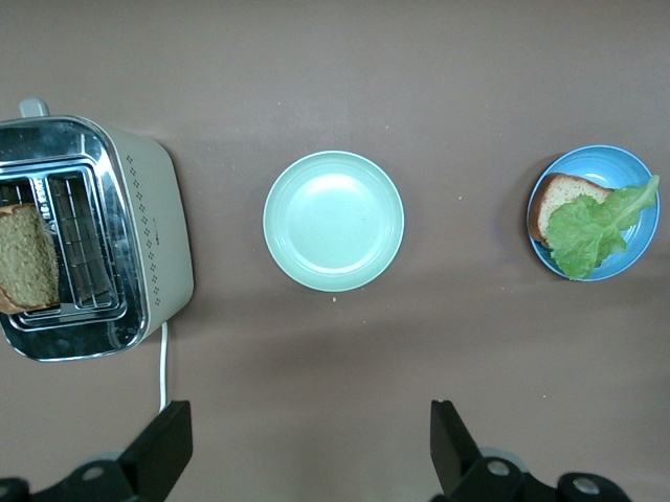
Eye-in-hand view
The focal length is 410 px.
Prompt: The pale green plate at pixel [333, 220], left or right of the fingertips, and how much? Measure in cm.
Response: 0.2 to the right

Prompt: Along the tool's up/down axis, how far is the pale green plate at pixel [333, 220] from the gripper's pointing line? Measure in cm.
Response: 7.6 up

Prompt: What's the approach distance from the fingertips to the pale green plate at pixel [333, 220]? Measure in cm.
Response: 43.2

